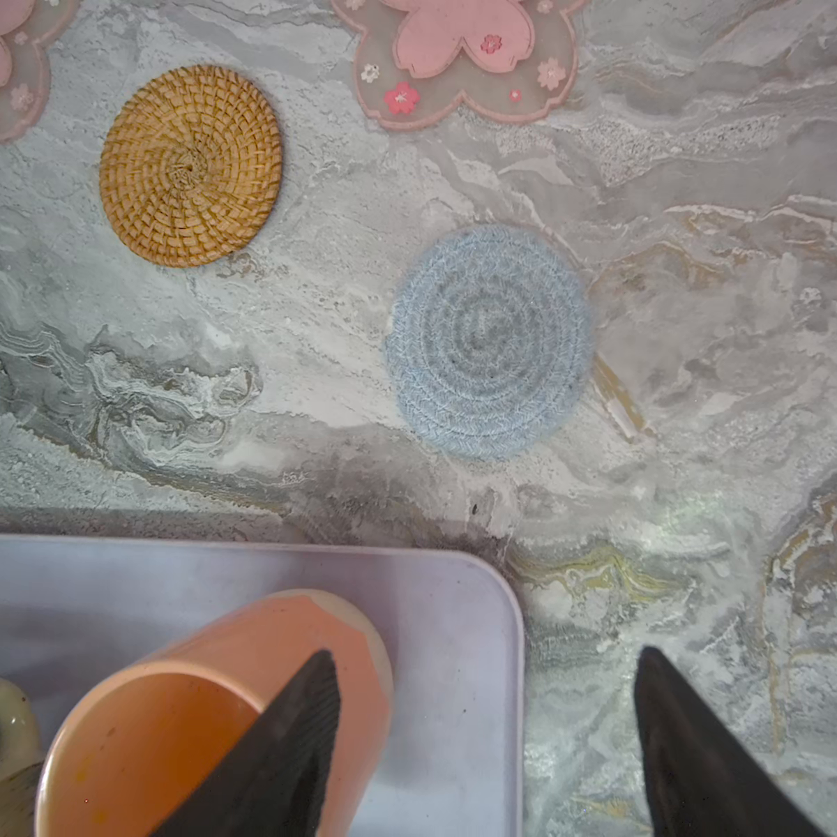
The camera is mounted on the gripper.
Prompt: The gripper tips — how far from the peach cup @ (157, 718) (cm)? No need to be exact. Reply in plain English.
Response: Straight-line range from the fingertips to the peach cup @ (157, 718): 16 cm.

